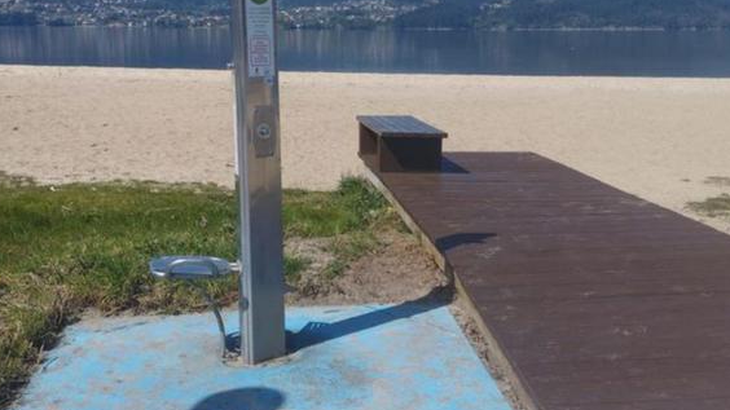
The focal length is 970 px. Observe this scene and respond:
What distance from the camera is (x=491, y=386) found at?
400cm

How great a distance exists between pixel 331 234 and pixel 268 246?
8.75 feet

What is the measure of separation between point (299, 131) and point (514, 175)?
9.34 m

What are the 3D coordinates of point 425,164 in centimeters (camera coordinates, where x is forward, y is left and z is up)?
(845, -53, 35)

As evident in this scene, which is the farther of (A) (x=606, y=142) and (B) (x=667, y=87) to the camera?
(B) (x=667, y=87)

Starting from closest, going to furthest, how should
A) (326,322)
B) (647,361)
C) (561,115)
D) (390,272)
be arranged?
1. (647,361)
2. (326,322)
3. (390,272)
4. (561,115)

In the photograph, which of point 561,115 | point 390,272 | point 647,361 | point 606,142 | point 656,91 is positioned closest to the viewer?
point 647,361

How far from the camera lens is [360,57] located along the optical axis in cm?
6553

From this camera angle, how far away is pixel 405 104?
72.0ft

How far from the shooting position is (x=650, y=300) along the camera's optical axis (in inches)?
185

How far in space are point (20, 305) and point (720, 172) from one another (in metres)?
10.3

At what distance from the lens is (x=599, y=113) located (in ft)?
67.6

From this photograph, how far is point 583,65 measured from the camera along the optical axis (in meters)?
58.4

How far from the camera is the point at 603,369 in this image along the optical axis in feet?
12.8

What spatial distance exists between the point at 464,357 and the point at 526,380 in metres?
0.58

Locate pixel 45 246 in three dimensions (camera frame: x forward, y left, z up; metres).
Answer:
(6.57, 2.11, -0.27)

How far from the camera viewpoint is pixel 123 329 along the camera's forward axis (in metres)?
4.82

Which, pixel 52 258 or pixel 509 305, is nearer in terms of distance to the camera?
pixel 509 305

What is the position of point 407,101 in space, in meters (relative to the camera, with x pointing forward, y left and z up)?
(22.51, -0.98, 2.41)

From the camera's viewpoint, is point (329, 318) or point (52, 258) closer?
point (329, 318)

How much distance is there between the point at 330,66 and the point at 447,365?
4972cm

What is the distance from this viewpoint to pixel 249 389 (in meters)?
4.03

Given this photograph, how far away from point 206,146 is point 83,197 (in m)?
6.16
